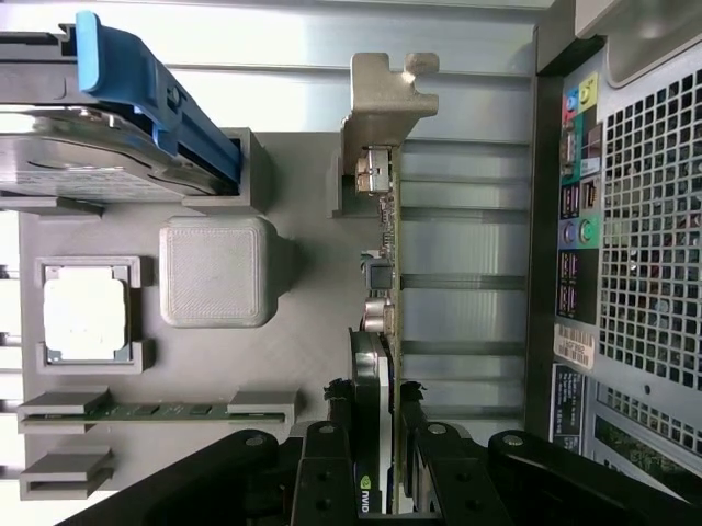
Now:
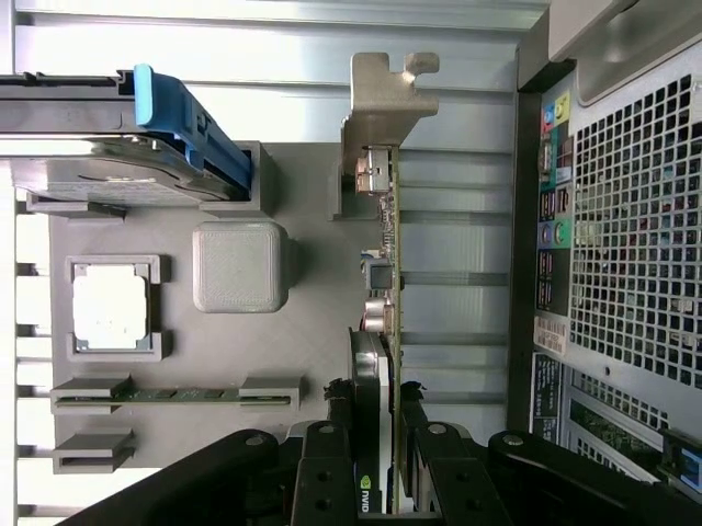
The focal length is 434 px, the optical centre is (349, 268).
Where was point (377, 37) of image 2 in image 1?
[381, 17]
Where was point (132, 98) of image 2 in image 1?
[76, 58]
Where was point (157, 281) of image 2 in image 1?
[137, 284]
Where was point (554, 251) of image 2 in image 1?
[579, 252]
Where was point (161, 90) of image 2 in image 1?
[112, 48]
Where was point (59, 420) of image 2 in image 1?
[29, 439]
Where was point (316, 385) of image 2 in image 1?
[313, 398]
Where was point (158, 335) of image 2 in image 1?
[138, 345]
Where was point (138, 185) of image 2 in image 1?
[106, 175]
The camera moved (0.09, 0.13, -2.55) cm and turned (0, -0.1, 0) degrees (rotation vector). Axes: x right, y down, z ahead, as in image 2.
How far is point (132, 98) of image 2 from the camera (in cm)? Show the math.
In image 1: (76, 58)
Lens distortion: small
Without the rotation = (76, 58) rotated by (0, 0.1, 0) degrees = (77, 58)
Parallax in x = 77 − 132 = -55 px
Pixels from centre = 77 − 349 = -272 px
Depth = (focal length × move right − pixels from centre × move ahead) / parallax = (434 × 0.09 − (-272) × (-2.55)) / (-55) = (39.06 − 693.6) / (-55) = -654.54 / (-55) = 11.9 cm
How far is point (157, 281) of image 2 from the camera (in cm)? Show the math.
In image 1: (137, 284)
Lens distortion: small
Without the rotation = (137, 284) rotated by (0, 0.1, 0) degrees = (138, 284)
Parallax in x = 138 − 157 = -19 px
Pixels from centre = 138 − 349 = -211 px
Depth = (focal length × move right − pixels from centre × move ahead) / parallax = (434 × 0.09 − (-211) × (-2.55)) / (-19) = (39.06 − 538.05) / (-19) = -498.99 / (-19) = 26.3 cm
